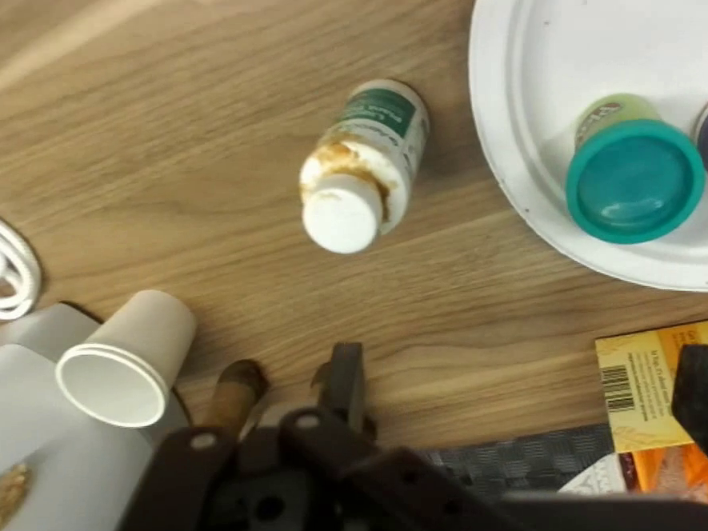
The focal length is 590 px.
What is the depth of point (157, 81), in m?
0.29
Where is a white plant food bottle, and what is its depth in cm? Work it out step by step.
Pixel: (360, 169)
Opposite edges: (322, 137), (410, 197)
Apparent size = √((410 - 322)² + (197 - 137)²) = 107 px
Actual size ≈ 3.9 cm
Distance = focal length × actual size / apparent size = 590 × 3.9 / 107 = 21.5 cm
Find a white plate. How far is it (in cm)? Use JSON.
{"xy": [566, 46], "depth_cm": 24.9}
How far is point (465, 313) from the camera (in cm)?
34.8
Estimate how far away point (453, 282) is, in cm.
33.5
